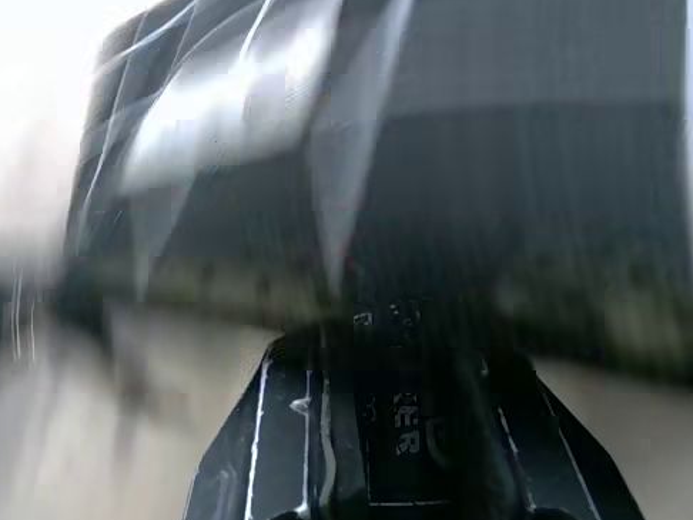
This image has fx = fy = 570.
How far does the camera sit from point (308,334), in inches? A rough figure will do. About 3 in from the camera.
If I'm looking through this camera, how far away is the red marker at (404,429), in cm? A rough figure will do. Approximately 7 cm.
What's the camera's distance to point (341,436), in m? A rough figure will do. About 0.06 m from the camera.
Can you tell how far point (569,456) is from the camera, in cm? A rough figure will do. I'd say 6 cm.
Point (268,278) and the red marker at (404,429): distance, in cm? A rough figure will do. Around 3 cm, point to point.
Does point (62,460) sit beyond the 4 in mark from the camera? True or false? true
